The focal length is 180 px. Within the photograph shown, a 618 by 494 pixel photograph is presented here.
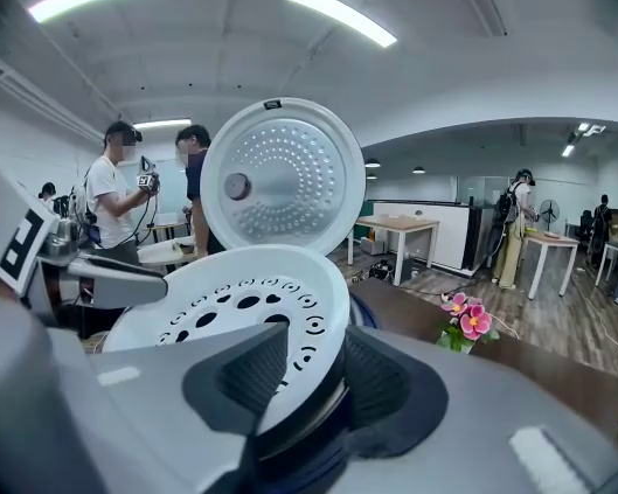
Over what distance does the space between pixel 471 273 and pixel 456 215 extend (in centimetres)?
83.0

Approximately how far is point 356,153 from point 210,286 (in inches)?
10.37

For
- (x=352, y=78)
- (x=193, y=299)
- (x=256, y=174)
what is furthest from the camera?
(x=352, y=78)

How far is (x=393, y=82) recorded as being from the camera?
209.0cm

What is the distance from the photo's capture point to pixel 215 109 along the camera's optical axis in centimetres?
341.1

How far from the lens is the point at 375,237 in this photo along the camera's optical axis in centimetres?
309.2

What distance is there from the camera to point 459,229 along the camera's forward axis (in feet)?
6.211

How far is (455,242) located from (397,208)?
1045 millimetres

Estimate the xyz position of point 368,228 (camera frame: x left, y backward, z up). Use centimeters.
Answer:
(-113.7, -323.5, 35.4)

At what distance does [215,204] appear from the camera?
28.3cm

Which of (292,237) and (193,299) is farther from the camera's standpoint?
(292,237)

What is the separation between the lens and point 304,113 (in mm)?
223

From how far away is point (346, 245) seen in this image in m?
3.673

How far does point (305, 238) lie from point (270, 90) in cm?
454.7

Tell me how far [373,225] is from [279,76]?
3.502 meters

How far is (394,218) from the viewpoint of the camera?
238.6cm

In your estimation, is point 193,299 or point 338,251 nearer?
point 193,299

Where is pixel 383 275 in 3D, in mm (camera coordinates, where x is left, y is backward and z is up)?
(-891, -1994, -342)

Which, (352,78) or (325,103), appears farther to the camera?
(325,103)

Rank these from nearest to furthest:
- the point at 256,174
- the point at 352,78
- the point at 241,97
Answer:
1. the point at 256,174
2. the point at 352,78
3. the point at 241,97

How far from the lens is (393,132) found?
2.489 metres

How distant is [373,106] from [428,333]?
374.2 centimetres

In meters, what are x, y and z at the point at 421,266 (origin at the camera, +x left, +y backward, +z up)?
(-1.718, -2.414, -0.319)
